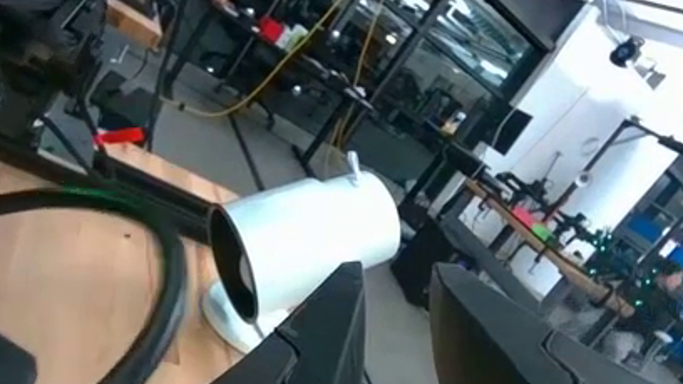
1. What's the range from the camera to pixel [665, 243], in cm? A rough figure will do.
361 centimetres
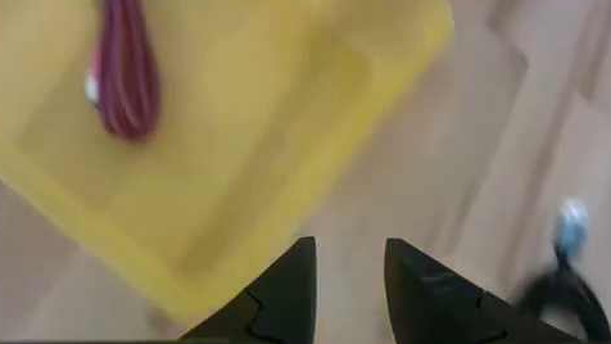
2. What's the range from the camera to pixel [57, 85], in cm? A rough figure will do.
20 centimetres
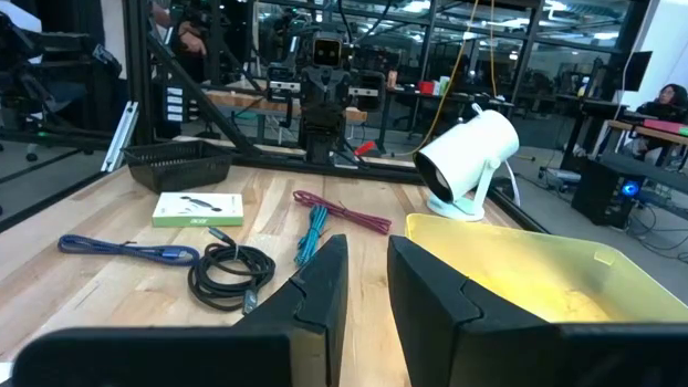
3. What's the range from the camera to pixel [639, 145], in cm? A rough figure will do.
305 centimetres
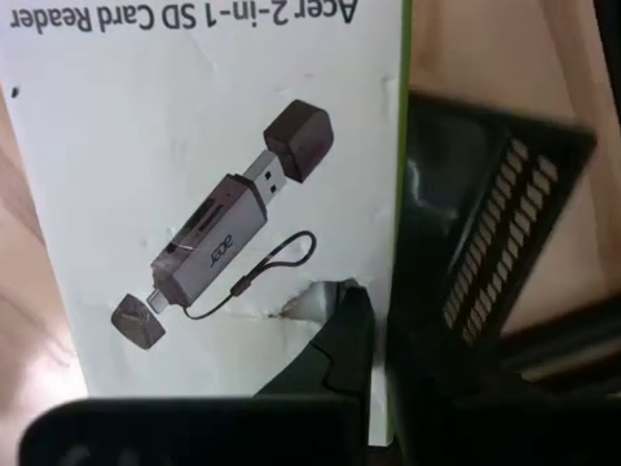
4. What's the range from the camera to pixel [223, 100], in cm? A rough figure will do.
9 centimetres
